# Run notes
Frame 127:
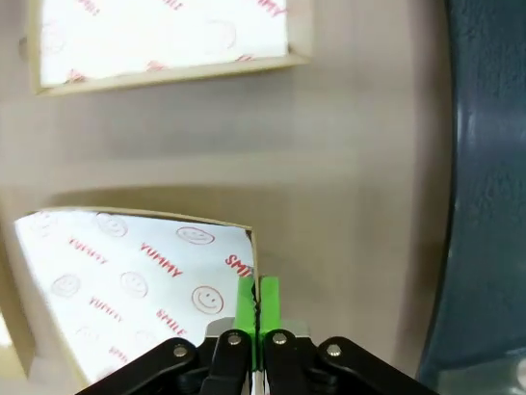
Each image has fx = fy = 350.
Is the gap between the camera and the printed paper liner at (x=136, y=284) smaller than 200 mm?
yep
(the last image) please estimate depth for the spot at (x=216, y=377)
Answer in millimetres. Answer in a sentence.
The camera depth at the spot at (x=216, y=377) is 88 mm.
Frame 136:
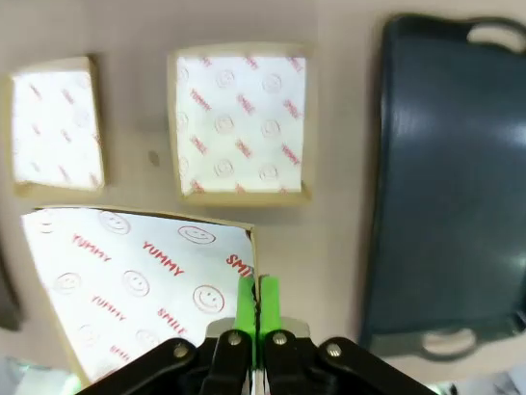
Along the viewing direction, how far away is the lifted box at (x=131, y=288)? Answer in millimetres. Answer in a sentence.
The lifted box at (x=131, y=288) appears at a camera distance of 160 mm.
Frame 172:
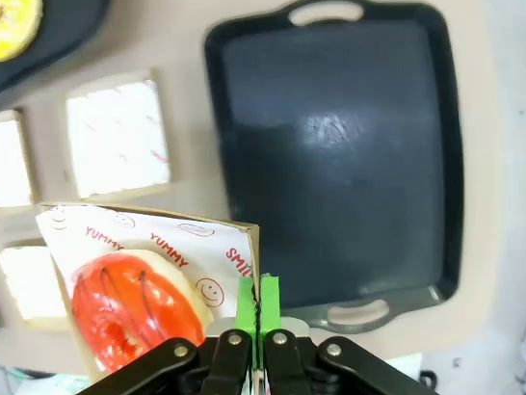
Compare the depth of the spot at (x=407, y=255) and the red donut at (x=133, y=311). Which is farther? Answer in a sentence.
Given the spot at (x=407, y=255) and the red donut at (x=133, y=311), the farther one from the lens is the spot at (x=407, y=255).
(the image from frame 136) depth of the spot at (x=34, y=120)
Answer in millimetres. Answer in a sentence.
Looking through the camera, the spot at (x=34, y=120) is about 333 mm away.
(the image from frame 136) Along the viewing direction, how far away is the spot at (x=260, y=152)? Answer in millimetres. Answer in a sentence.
Judging by eye, the spot at (x=260, y=152) is 344 mm from the camera.
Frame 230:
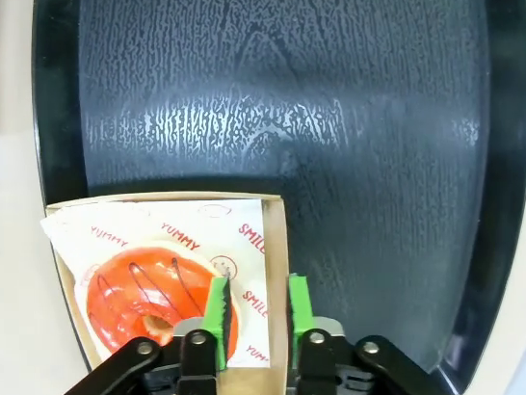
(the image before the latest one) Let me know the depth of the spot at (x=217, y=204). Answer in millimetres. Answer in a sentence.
Measured from the camera, the spot at (x=217, y=204) is 428 mm away.
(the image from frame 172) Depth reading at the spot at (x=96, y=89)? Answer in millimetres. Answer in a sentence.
The camera sees the spot at (x=96, y=89) at a depth of 396 mm.
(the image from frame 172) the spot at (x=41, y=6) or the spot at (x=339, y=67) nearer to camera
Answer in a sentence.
In the comparison between the spot at (x=41, y=6) and the spot at (x=339, y=67), the closer to the camera is the spot at (x=41, y=6).
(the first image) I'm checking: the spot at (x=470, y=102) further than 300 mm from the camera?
nope
